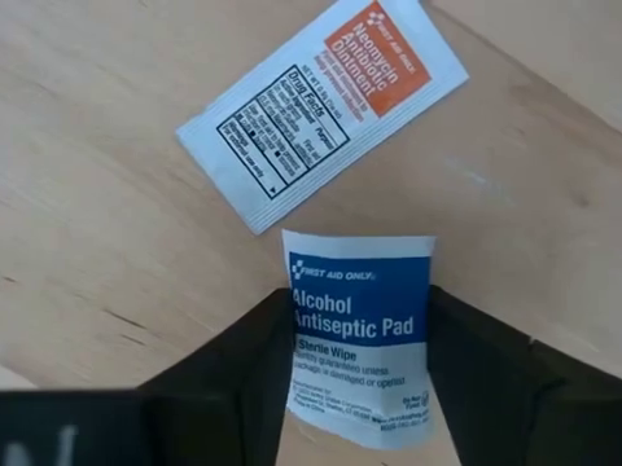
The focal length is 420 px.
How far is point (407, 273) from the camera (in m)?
0.093
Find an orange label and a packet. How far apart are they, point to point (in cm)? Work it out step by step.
Orange label: pixel (368, 45), depth ~ 8.9 cm
Packet: pixel (363, 70), depth ~ 9.0 cm
Difference across the image ~ 0.5 cm
Depth difference = 9.0 - 8.9 = 0.1 cm
Distance = sqrt(difference across the image**2 + depth difference**2) = sqrt(0.5**2 + 0.1**2) = 0.5 cm
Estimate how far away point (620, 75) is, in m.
0.089
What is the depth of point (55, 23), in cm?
8.9
